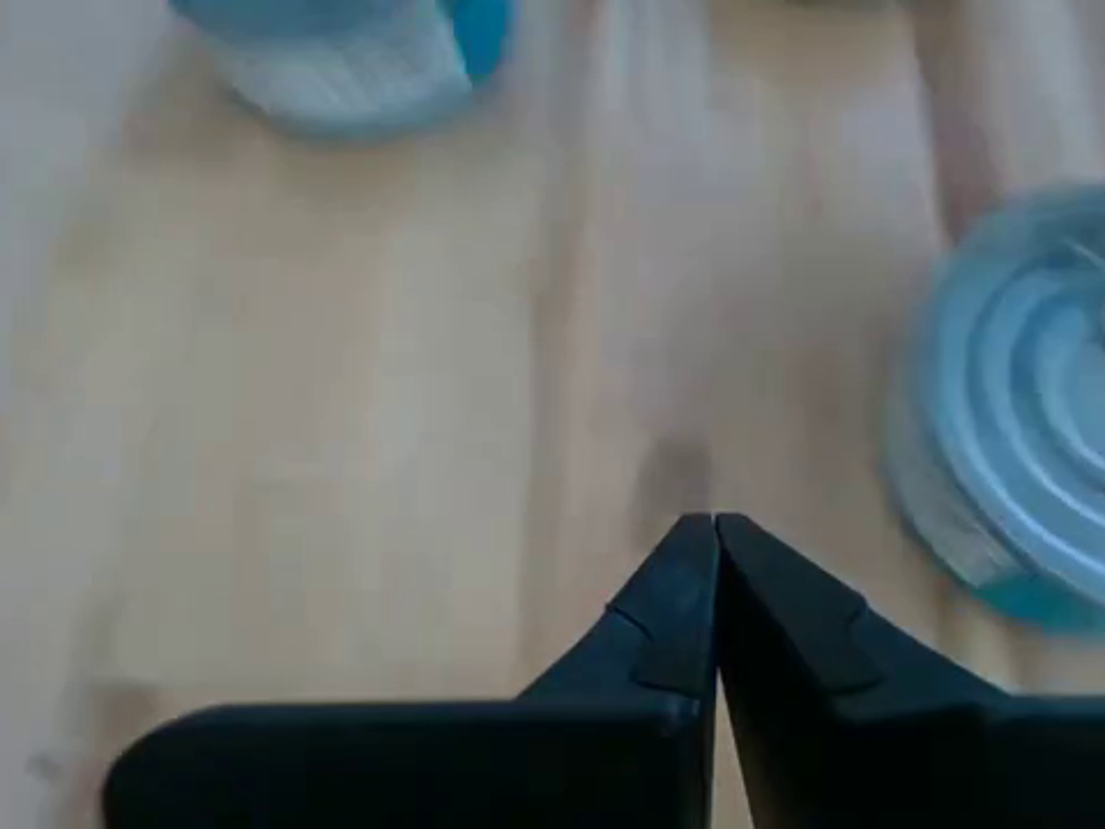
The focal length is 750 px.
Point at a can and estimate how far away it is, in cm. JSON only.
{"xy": [353, 67], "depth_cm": 17.9}
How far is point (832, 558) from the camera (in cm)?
15.1
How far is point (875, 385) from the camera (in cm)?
16.5
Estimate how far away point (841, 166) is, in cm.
18.8
